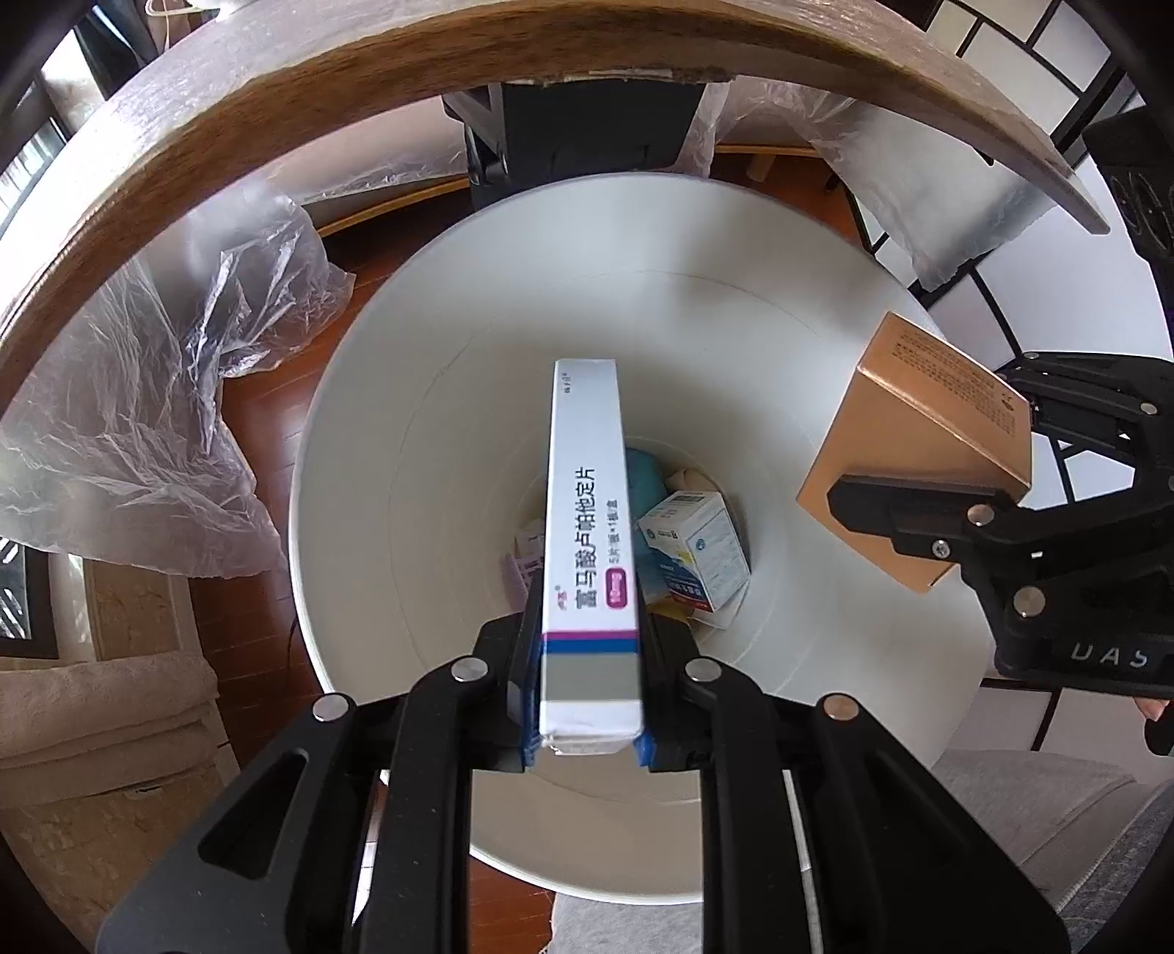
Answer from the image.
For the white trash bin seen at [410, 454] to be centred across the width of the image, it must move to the right.
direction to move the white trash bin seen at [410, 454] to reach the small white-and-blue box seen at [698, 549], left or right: right
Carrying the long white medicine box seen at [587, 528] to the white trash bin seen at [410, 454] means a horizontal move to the left in the frame.
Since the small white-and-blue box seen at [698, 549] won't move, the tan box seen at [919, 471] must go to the left in the image to meet it.
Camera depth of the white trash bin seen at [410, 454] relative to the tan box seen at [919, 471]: farther.
